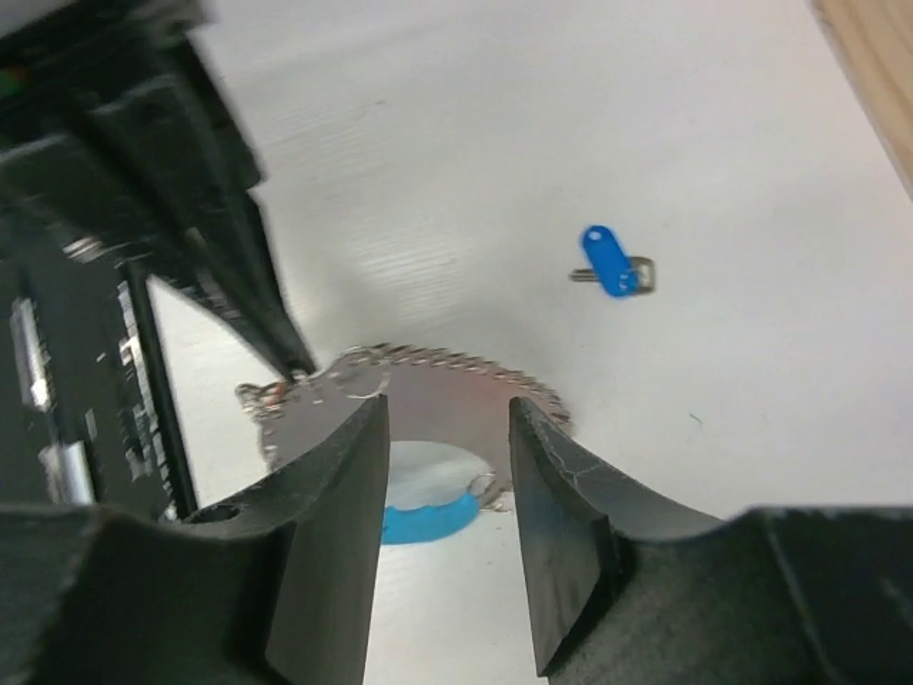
What is the distance between the camera and the blue tag near (609, 263)?
a. 1006 millimetres b. 589 millimetres c. 344 millimetres

c

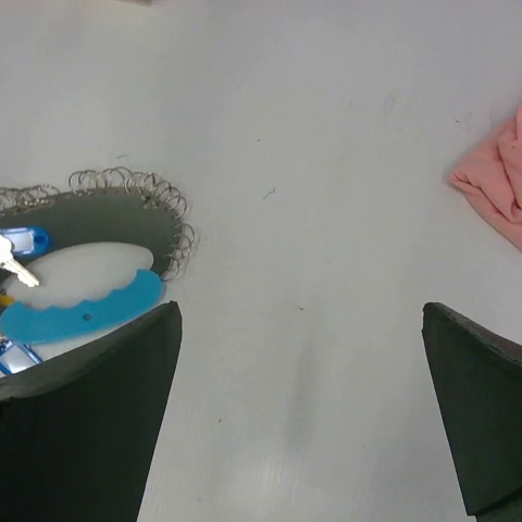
What is the distance between the camera and the blue-tagged key near (29, 239)?
a. 553 millimetres b. 196 millimetres c. 330 millimetres

c

